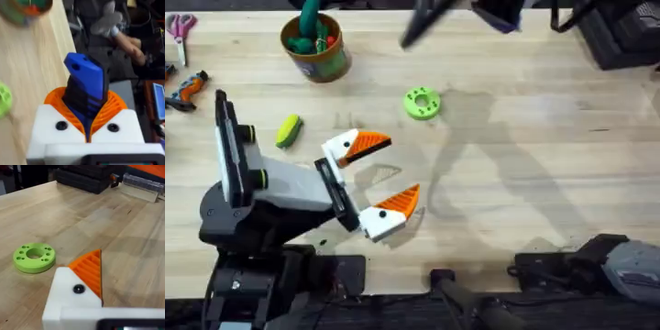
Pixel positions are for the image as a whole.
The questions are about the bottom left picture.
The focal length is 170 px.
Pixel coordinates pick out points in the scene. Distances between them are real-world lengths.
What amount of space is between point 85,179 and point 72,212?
0.240m

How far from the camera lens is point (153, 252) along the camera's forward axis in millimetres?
466

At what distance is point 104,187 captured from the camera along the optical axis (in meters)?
0.829

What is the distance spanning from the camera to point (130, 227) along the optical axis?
56.4 cm

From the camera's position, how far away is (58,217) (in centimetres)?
56.8

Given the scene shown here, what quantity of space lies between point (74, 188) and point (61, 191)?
7.3cm

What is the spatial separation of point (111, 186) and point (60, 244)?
56.8 cm

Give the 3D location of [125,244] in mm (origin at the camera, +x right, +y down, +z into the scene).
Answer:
(128, -9, 482)

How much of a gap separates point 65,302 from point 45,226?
0.418 m

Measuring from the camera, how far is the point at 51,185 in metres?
0.794

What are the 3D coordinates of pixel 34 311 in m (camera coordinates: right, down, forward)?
(-0.082, 0.111, 0.299)

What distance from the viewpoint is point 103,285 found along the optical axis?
1.162ft

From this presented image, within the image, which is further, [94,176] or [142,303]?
[94,176]

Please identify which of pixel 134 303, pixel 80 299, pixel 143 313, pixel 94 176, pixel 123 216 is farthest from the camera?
pixel 94 176

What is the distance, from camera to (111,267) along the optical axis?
0.403 metres

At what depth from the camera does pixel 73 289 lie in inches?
5.22

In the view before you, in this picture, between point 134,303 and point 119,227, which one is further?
point 119,227
